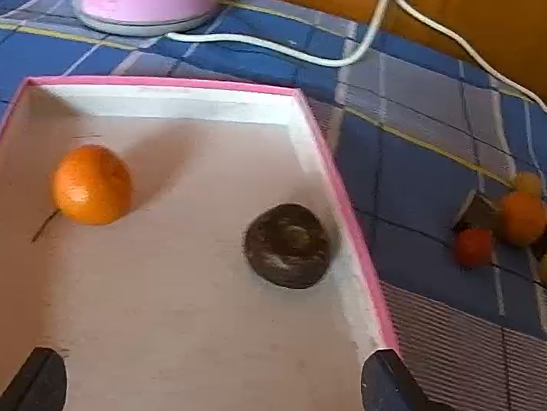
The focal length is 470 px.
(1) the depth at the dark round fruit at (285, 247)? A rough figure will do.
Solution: That's 219 mm.
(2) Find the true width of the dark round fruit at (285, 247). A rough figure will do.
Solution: Best guess: 41 mm.
